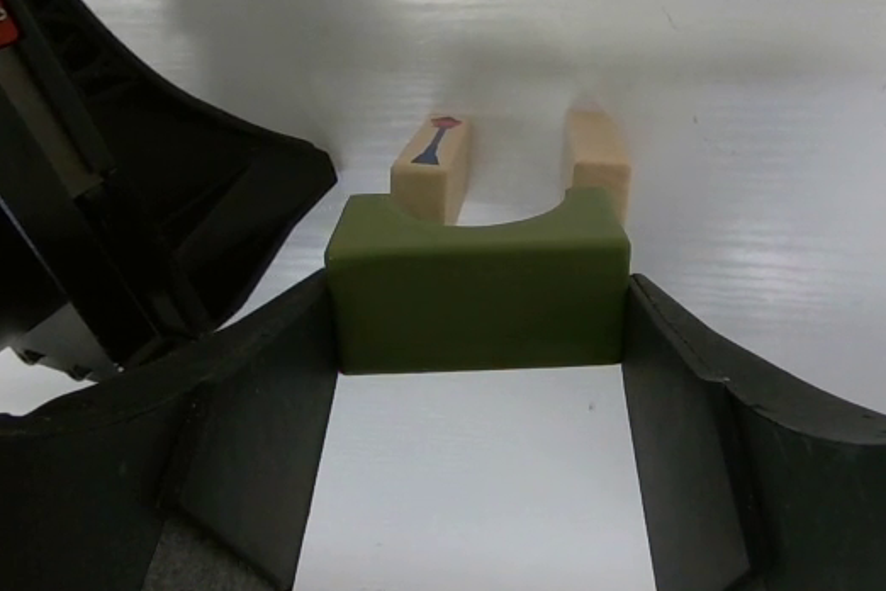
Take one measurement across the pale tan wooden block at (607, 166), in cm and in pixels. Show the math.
True size ≈ 1.5 cm
Edge pixels: (569, 166), (630, 166)
Apparent size = 630 - 569 = 61 px
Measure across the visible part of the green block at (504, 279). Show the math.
True size ≈ 5.9 cm
Edge pixels: (328, 285), (628, 276)
Apparent size = √((628 - 328)² + (285 - 276)²) = 300 px
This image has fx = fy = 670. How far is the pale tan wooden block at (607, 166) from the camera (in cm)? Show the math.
Depth = focal length × true size / apparent size = 670 × 1.5 / 61 = 16.5 cm
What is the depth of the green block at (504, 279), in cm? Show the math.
Depth = focal length × true size / apparent size = 670 × 5.9 / 300 = 13.2 cm
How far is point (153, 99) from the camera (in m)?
0.157
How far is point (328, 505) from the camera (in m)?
0.282
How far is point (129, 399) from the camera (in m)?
0.077
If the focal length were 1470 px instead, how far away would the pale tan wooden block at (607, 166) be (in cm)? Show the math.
Depth = focal length × true size / apparent size = 1470 × 1.5 / 61 = 36.1 cm
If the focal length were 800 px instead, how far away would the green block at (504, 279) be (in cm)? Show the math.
Depth = focal length × true size / apparent size = 800 × 5.9 / 300 = 15.7 cm
